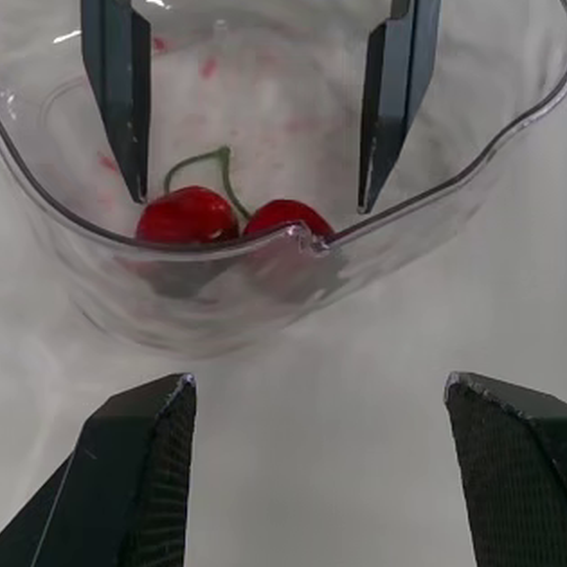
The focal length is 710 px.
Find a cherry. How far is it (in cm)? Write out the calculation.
Pixel: (189, 216)
Edge pixels: (141, 215), (234, 215)
Span in the image = 234 - 141 = 93 px
Physical span ≈ 2.9 cm
Distance from the camera = focal length × physical span / span in the image = 710 × 2.9 / 93 = 22.1 cm
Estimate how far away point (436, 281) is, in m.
0.236
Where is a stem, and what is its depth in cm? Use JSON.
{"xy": [222, 153], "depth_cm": 24.8}
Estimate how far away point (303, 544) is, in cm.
19.3
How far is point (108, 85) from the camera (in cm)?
18.1
